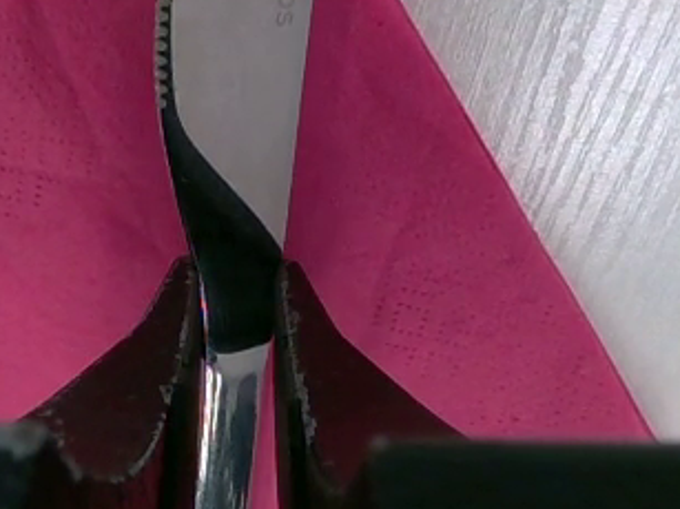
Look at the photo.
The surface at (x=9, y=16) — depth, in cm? 13.2 cm
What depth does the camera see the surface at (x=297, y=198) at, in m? 0.146 m
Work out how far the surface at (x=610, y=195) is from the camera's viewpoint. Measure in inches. 5.8 in
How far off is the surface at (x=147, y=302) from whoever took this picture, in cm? 15.8 cm
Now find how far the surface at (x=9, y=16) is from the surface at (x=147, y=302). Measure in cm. 5.6 cm
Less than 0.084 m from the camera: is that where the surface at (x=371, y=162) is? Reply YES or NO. NO
